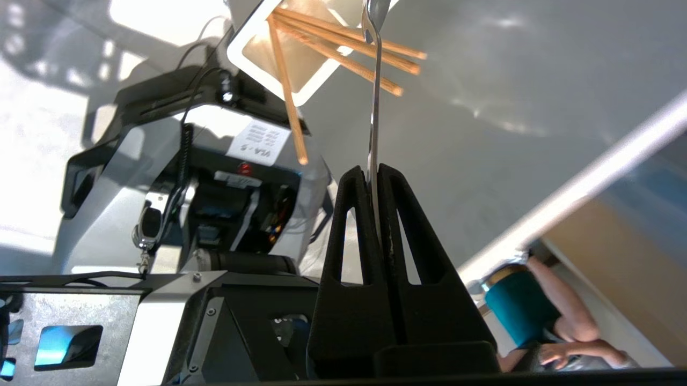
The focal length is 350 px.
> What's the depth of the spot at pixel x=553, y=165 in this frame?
roughly 18.8 cm
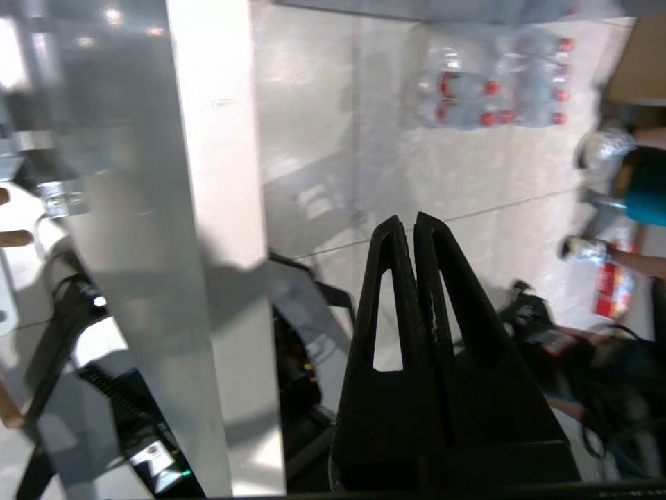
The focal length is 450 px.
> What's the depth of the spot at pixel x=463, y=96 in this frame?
roughly 105.2 cm
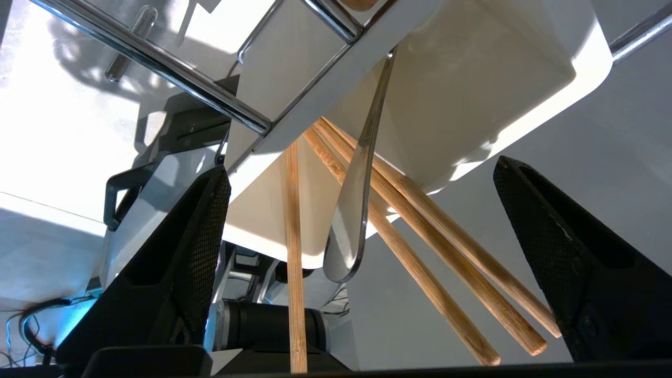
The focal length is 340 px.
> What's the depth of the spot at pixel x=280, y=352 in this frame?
roughly 48.8 cm
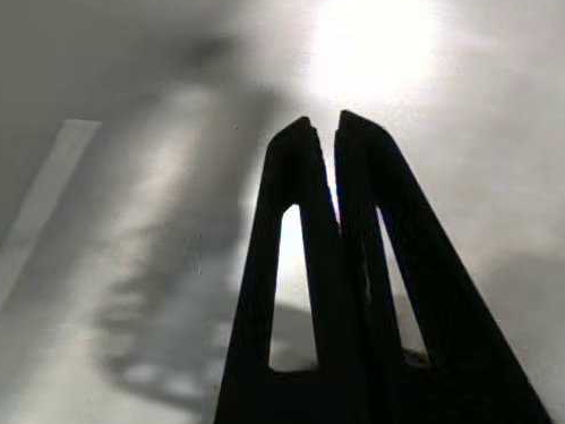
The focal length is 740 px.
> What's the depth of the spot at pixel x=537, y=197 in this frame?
roughly 92.5 cm
